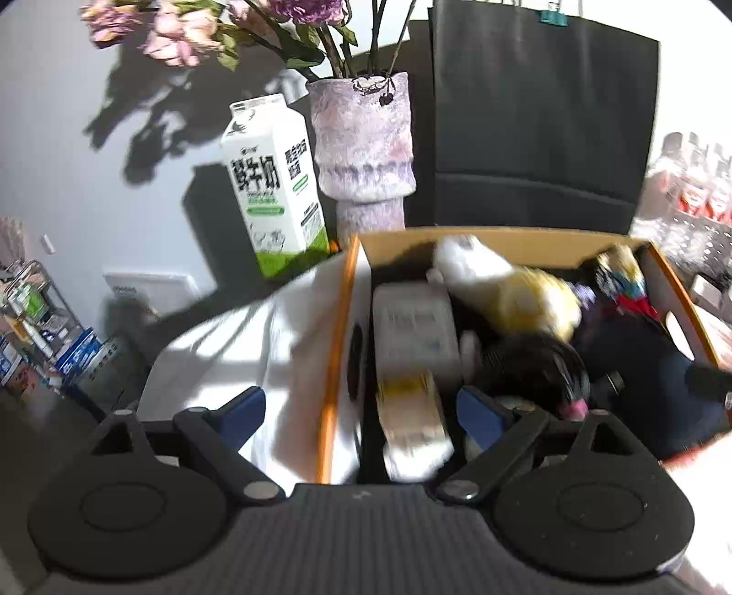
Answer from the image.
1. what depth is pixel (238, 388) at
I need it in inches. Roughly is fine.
10
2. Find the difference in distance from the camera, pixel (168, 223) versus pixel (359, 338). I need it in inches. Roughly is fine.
15
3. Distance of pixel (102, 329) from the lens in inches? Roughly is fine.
44
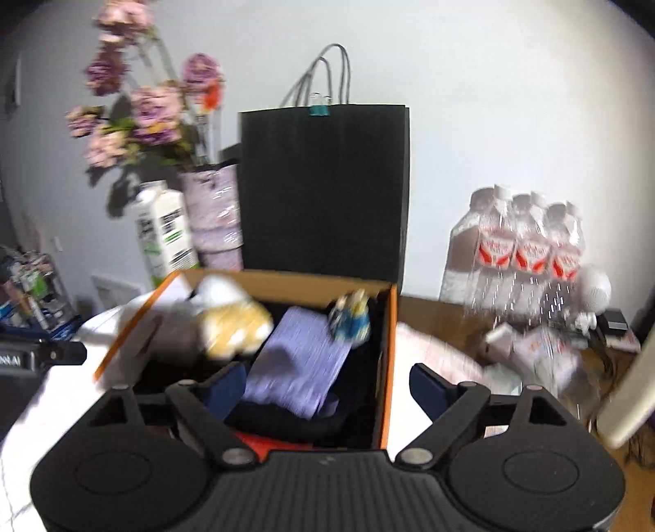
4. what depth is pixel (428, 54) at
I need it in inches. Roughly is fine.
13
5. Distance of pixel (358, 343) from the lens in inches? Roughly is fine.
14
